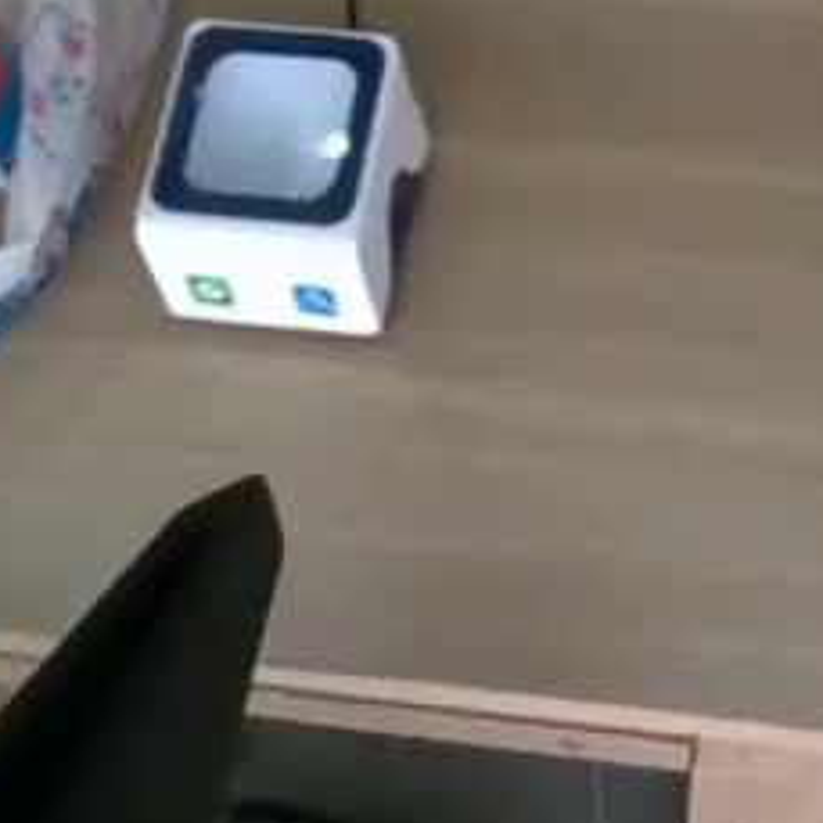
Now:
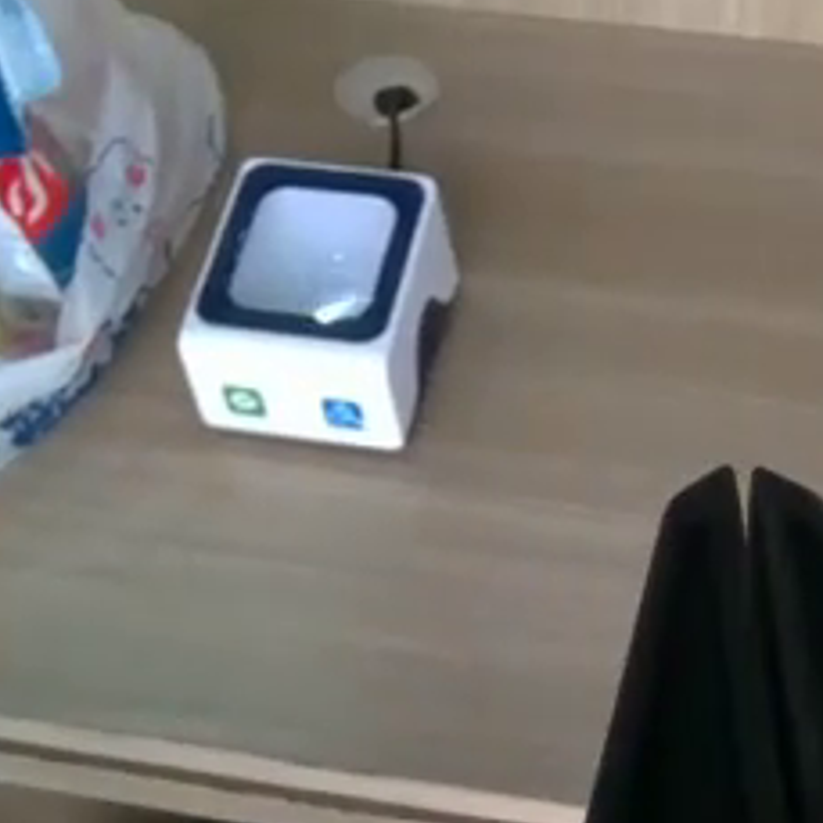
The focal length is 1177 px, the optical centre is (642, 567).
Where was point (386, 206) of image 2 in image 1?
[345, 70]
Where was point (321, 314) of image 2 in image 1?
[284, 194]
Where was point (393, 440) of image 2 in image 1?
[369, 325]
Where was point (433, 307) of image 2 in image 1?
[402, 179]
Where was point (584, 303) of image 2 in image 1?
[562, 166]
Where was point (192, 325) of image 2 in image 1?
[148, 211]
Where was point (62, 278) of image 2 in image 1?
[5, 164]
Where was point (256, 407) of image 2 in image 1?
[224, 297]
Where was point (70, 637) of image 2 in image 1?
[52, 547]
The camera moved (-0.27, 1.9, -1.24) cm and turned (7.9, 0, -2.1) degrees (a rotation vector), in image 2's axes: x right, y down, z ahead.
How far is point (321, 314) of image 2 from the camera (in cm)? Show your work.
Match in image 1: (284, 194)
Lens distortion: small
Corrected for the turn = (284, 194) rotated by (-7.9, 0, 2.1) degrees = (307, 354)
Shift in y = 354 - 314 = 40 px
Pixels from centre = 354 - 567 = -213 px
Depth = (focal length * move down - pixels from centre * move ahead) / shift = (1177 * 1.9 - (-213) * (-1.24)) / 40 = (2236.3 - 264.12) / 40 = 1972.18 / 40 = 49.3 cm
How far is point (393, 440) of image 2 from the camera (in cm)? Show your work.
Match in image 1: (369, 325)
Lens distortion: small
Corrected for the turn = (369, 325) rotated by (-7.9, 0, 2.1) degrees = (380, 481)
Shift in y = 481 - 440 = 41 px
Pixels from centre = 481 - 567 = -86 px
Depth = (focal length * move down - pixels from centre * move ahead) / shift = (1177 * 1.9 - (-86) * (-1.24)) / 41 = (2236.3 - 106.64) / 41 = 2129.66 / 41 = 51.9 cm
